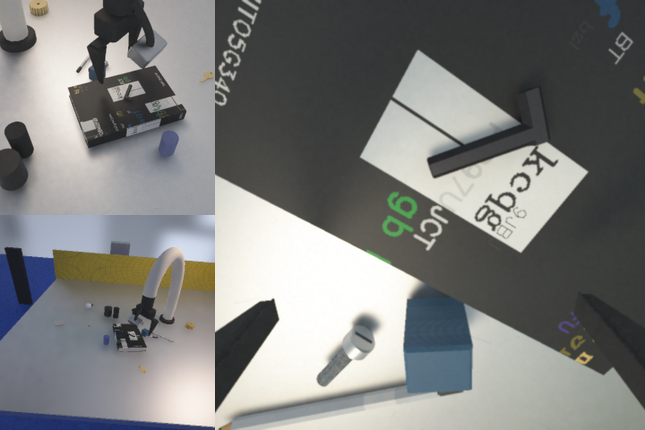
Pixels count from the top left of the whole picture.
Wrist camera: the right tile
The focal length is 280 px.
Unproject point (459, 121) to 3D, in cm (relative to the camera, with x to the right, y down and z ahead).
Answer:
(0.9, -2.9, 8.7)

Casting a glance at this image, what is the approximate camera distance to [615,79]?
0.276 ft

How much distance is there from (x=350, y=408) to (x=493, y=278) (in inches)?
4.73

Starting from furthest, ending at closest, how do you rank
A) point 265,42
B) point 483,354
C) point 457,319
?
1. point 483,354
2. point 457,319
3. point 265,42

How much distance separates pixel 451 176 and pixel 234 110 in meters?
0.069

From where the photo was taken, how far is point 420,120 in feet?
0.285

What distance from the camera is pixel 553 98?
0.086 m

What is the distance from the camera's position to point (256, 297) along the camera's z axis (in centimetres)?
13.8

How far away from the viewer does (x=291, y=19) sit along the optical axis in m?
0.076

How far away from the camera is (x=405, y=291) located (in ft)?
0.457

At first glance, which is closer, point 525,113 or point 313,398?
point 525,113

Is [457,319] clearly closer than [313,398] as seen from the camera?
Yes

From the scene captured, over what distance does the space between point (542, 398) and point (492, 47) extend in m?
0.190

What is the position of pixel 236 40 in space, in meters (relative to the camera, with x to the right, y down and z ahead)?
(-0.054, -0.049, 0.078)

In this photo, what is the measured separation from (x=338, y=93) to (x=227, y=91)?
0.106 feet

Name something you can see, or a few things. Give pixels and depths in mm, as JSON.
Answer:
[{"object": "pencil", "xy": [329, 408], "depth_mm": 159}, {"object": "book", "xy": [452, 79], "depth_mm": 83}, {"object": "block", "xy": [437, 346], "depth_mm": 111}, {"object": "hex key", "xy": [499, 139], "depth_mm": 83}, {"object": "bolt", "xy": [353, 348], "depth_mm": 133}]

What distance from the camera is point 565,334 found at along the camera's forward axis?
12.0 cm

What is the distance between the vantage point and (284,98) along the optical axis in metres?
0.084
